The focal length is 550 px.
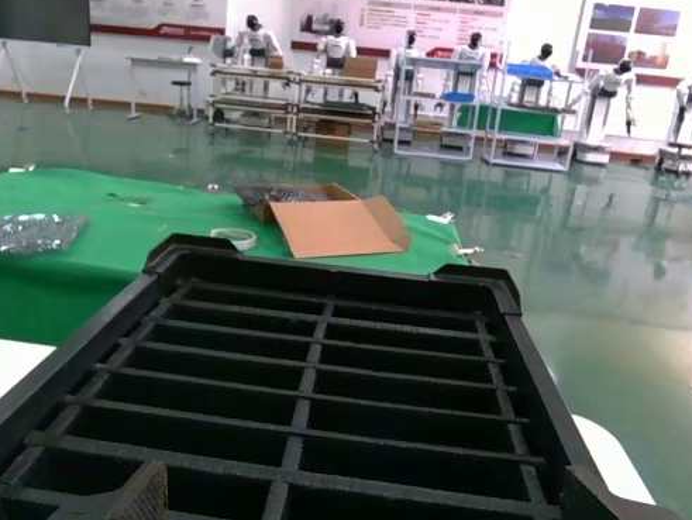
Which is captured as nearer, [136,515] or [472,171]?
[136,515]

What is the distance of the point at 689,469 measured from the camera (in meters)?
1.811

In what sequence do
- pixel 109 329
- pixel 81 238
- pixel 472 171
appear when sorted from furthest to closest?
pixel 472 171 > pixel 81 238 > pixel 109 329

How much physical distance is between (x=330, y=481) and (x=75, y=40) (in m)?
7.001

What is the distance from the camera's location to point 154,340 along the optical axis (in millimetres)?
438

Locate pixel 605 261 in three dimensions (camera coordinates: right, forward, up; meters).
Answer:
(1.642, 3.537, -0.008)

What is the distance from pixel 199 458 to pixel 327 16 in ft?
21.063

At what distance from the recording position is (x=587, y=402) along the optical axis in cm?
212.0

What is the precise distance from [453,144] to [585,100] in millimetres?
1465

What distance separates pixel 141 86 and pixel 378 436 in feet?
22.496

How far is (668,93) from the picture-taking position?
6.000 metres

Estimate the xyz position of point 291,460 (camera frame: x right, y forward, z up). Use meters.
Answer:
(-0.032, 0.319, -0.115)

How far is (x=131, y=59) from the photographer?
20.569 ft

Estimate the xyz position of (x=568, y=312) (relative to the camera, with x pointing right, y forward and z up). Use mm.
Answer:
(1126, 2833, -263)

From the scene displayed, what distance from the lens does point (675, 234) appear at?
425.4 centimetres

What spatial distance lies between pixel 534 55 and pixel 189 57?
387.8 centimetres

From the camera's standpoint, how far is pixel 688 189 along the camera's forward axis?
562.8 cm

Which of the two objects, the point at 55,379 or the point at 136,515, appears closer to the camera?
the point at 136,515

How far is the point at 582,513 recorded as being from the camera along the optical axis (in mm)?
130

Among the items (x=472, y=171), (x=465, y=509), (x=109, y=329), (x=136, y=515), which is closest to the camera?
(x=136, y=515)

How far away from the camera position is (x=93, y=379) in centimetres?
36.7

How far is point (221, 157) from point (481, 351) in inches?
188.86

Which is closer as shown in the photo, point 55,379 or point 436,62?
point 55,379
